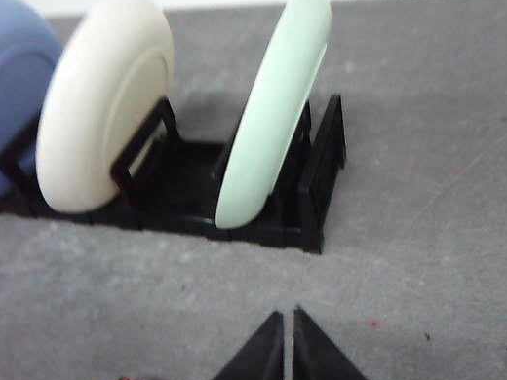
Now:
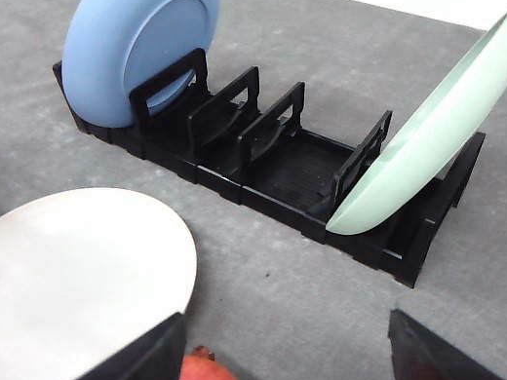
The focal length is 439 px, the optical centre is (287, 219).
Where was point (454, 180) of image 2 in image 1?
[319, 144]
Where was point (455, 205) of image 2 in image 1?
[342, 166]
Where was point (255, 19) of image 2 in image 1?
hidden
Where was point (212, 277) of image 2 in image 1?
[128, 308]
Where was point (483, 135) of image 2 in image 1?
[338, 96]
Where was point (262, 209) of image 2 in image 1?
[164, 227]
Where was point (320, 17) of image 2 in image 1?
[181, 29]
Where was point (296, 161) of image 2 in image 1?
[187, 172]
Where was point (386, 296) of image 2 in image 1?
[298, 270]
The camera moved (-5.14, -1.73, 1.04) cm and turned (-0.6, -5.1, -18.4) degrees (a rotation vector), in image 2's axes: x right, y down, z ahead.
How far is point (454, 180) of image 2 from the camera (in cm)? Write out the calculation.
Match in image 1: (319, 144)
Lens distortion: small
Without the rotation = (319, 144) rotated by (0.6, 5.1, 18.4) degrees = (381, 159)
Disparity in x = 381 − 454 = -73 px
Pixels from centre = 381 − 287 = 94 px
Depth = (focal length × move right − pixels from centre × move ahead) ÷ disparity = (439 × (-5.14) − 94 × 1.04) ÷ (-73) = (-2256.46 − 97.76) ÷ (-73) = -2354.22 ÷ (-73) = 32.2 cm
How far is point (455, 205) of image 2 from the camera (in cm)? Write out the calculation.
Match in image 1: (342, 166)
Lens distortion: small
Without the rotation = (342, 166) rotated by (0.6, 5.1, 18.4) degrees = (397, 187)
Disparity in x = 397 − 455 = -58 px
Pixels from centre = 397 − 287 = 110 px
Depth = (focal length × move right − pixels from centre × move ahead) ÷ disparity = (439 × (-5.14) − 110 × 1.04) ÷ (-58) = (-2256.46 − 114.4) ÷ (-58) = -2370.86 ÷ (-58) = 40.9 cm
